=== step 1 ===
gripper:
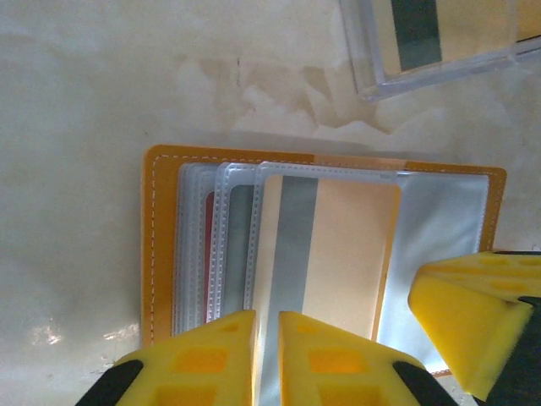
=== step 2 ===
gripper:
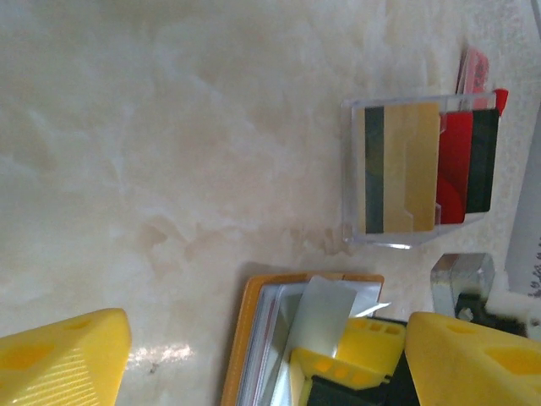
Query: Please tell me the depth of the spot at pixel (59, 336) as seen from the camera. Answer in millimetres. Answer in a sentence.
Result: Seen from the camera, the spot at pixel (59, 336) lies at a depth of 73 mm.
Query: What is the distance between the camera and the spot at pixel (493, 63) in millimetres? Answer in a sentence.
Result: The spot at pixel (493, 63) appears at a camera distance of 437 mm.
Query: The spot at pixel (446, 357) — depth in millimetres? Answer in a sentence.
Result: The camera sees the spot at pixel (446, 357) at a depth of 74 mm.
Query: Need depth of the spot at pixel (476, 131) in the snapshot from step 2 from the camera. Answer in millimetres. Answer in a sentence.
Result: The z-distance from the camera to the spot at pixel (476, 131) in the snapshot from step 2 is 252 mm.
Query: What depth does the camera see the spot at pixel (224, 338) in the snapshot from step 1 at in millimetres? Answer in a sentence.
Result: The spot at pixel (224, 338) in the snapshot from step 1 has a depth from the camera of 73 mm.
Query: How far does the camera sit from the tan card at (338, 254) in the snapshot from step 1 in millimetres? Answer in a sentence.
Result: Relative to the camera, the tan card at (338, 254) in the snapshot from step 1 sits at a depth of 125 mm.
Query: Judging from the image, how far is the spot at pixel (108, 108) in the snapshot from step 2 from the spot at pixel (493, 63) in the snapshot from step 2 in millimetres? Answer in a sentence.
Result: The vector from the spot at pixel (108, 108) in the snapshot from step 2 to the spot at pixel (493, 63) in the snapshot from step 2 has a length of 499 mm.
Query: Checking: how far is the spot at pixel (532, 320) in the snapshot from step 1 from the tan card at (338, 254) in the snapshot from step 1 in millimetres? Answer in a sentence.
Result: Measured point to point, the spot at pixel (532, 320) in the snapshot from step 1 and the tan card at (338, 254) in the snapshot from step 1 are 59 mm apart.
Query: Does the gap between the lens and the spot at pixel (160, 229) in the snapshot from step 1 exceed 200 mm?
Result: no
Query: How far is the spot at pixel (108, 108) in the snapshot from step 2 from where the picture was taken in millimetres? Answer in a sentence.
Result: The distance between the lens and the spot at pixel (108, 108) in the snapshot from step 2 is 132 mm.
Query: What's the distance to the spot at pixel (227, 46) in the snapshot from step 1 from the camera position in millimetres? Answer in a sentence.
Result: The depth of the spot at pixel (227, 46) in the snapshot from step 1 is 105 mm.
